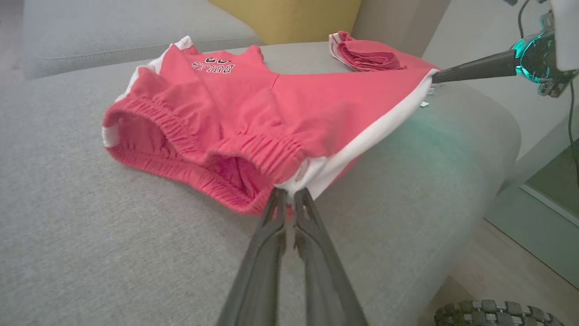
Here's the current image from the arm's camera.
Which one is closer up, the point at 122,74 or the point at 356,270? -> the point at 356,270
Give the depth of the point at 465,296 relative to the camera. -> 21.8 inches
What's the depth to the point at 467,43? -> 29.8 inches
